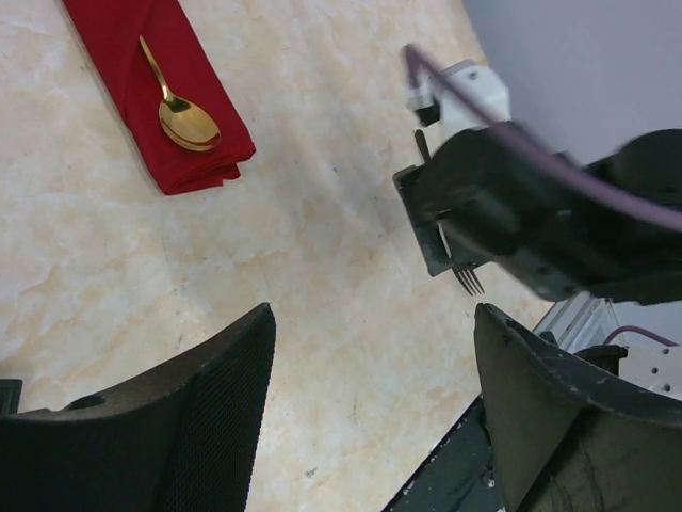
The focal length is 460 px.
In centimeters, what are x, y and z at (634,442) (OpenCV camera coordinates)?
(3.7, 2.4, 5.5)

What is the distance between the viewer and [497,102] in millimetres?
311

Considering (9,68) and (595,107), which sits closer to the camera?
(9,68)

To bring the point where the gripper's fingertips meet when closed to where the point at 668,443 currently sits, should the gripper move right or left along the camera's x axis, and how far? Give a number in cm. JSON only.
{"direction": "right", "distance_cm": 2.5}

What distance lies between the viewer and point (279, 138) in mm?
437

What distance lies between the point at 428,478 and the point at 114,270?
1.152 ft

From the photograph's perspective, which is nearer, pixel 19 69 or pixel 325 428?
pixel 19 69

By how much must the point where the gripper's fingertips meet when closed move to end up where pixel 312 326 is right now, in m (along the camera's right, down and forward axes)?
(-0.036, 0.044, 0.269)

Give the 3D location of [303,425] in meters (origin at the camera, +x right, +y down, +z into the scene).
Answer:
(-0.031, 0.143, 0.393)

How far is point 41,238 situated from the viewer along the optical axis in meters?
0.311

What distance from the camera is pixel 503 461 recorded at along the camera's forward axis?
0.114m

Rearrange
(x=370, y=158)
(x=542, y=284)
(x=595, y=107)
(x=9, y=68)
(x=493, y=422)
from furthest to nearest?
1. (x=595, y=107)
2. (x=370, y=158)
3. (x=9, y=68)
4. (x=542, y=284)
5. (x=493, y=422)

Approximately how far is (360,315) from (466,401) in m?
0.176

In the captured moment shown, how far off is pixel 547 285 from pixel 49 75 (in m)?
0.361

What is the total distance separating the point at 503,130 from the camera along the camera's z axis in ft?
0.742

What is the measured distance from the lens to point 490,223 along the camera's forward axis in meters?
0.237

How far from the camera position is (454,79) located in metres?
0.312

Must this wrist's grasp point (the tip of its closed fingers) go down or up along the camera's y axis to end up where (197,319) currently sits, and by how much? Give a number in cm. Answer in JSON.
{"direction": "down", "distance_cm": 2.9}

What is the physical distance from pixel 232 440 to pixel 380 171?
0.430 metres

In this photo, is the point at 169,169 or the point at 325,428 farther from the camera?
the point at 325,428

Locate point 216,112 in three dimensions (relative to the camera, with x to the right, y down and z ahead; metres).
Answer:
(-0.101, -0.118, 0.385)

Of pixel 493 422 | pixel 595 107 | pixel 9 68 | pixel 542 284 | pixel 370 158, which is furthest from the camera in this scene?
pixel 595 107

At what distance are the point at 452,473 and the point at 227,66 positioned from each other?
0.458 meters

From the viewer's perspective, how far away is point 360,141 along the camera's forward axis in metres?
0.498

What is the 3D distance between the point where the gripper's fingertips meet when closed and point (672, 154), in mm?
184

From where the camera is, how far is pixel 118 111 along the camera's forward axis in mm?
355

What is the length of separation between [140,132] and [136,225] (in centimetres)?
6.9
